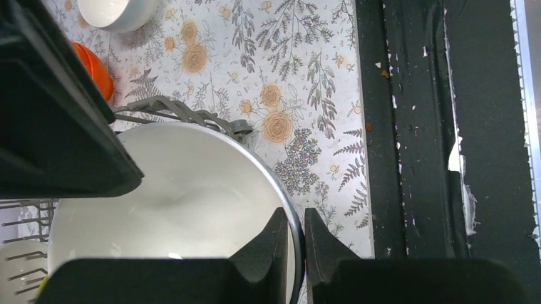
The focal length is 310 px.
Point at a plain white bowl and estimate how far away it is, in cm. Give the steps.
Pixel: (118, 15)
Edge pixels: (82, 15), (152, 15)
Size in pixels = 152 − 82 = 70 px
Physical size ≈ 9.5 cm
Distance = focal length × physical size ÷ size in pixels = 310 × 9.5 ÷ 70 = 42.1 cm
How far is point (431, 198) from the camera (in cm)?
32.1
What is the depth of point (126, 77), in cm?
49.4
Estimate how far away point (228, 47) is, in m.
0.418
